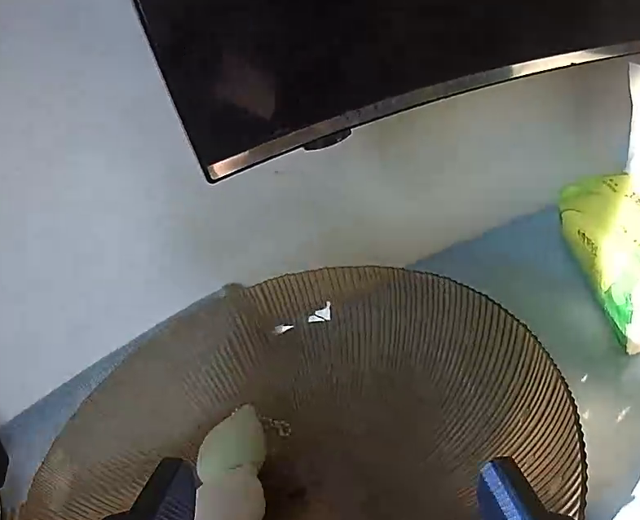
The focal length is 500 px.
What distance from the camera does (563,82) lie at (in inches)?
14.96

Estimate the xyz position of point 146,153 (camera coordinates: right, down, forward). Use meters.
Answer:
(-0.117, -0.075, 0.324)

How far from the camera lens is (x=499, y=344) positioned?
8.73 inches

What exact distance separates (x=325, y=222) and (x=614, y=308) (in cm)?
21.6

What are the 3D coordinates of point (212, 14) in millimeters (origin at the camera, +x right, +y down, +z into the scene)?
(-49, -115, 209)

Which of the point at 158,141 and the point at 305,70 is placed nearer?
the point at 305,70

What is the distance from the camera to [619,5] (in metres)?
0.252

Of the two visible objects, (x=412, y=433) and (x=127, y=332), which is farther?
(x=127, y=332)

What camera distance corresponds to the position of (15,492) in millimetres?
321

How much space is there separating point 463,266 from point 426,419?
180mm

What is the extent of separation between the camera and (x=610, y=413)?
0.240m

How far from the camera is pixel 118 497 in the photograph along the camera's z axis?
0.238 meters

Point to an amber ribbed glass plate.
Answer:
[409, 296]

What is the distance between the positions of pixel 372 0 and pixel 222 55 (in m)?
0.077

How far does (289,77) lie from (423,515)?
21.7 centimetres

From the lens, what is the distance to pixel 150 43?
20.9 cm

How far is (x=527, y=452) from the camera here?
6.88 inches

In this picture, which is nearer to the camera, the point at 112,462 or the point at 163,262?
the point at 112,462
